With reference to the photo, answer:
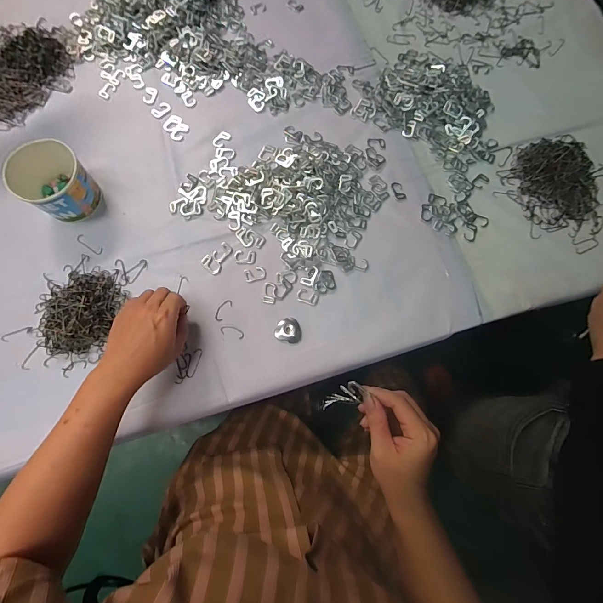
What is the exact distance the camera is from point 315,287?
19.24 inches

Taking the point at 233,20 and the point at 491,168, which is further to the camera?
the point at 233,20

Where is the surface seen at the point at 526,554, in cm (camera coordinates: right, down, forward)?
(27.3, 30.7, 41.1)

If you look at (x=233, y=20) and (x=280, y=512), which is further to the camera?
(x=233, y=20)

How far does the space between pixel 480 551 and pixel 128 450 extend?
1.11 metres

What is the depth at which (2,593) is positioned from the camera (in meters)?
0.24

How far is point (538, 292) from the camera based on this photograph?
18.71 inches

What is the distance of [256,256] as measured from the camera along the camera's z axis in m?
0.50

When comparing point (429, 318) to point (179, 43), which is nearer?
point (429, 318)

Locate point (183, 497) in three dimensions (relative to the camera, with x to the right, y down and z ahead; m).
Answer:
(-0.153, 0.255, 0.446)

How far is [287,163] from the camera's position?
1.750 feet

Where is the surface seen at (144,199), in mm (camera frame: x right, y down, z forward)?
(-242, -157, 523)

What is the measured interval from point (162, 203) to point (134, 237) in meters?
0.07

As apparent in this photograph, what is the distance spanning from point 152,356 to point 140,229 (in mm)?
225

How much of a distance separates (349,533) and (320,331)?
0.25 meters

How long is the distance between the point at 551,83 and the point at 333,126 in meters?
0.40

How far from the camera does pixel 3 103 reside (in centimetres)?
55.6

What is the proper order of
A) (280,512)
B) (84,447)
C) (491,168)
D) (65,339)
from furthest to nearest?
(491,168)
(65,339)
(280,512)
(84,447)

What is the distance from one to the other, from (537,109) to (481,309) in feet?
1.26

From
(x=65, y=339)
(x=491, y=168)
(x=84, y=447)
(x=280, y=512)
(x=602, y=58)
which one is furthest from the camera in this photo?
(x=602, y=58)

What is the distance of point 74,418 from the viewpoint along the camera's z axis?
1.140 feet

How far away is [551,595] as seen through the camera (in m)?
0.38

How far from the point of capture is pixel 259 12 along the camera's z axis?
2.033 ft
